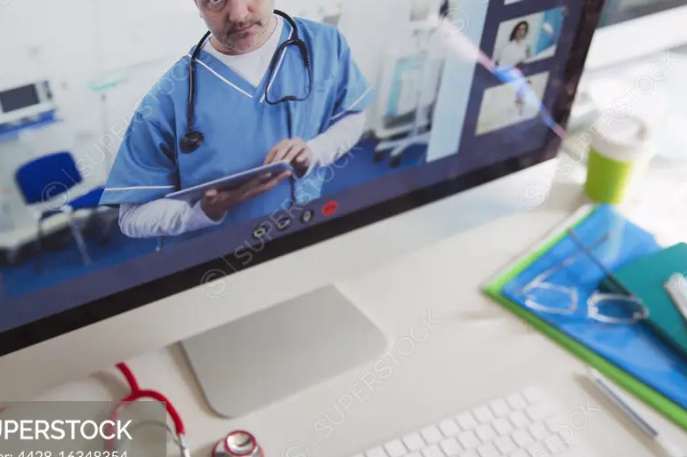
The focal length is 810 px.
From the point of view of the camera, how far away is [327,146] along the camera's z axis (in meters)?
0.65

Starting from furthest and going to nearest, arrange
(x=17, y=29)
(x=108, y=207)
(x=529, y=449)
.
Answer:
(x=529, y=449)
(x=108, y=207)
(x=17, y=29)

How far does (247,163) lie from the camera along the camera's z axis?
2.01 feet

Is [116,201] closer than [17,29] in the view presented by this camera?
No

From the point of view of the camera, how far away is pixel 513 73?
2.39 feet

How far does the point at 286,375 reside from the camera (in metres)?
0.75

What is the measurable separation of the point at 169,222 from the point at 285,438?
0.22 metres

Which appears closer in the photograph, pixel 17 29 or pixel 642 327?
pixel 17 29

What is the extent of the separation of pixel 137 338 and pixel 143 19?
0.26 metres

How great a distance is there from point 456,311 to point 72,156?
44cm

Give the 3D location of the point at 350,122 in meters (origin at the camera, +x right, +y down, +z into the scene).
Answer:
(0.01, -0.09, 0.65)

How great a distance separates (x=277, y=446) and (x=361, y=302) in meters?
0.20

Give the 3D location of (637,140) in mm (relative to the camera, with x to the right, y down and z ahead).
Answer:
(353, -106, 963)

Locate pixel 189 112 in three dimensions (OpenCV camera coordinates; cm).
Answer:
(-11, -8, 57)

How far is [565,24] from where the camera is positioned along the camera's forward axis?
0.74 meters

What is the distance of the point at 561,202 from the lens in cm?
98

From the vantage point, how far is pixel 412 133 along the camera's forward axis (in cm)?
69

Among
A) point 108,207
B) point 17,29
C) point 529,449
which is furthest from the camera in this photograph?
point 529,449

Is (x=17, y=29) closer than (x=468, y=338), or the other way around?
(x=17, y=29)

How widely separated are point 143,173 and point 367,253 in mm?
242

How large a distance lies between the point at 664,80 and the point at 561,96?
19.4 inches

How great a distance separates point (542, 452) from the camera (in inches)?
26.9

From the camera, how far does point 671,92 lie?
1.16m
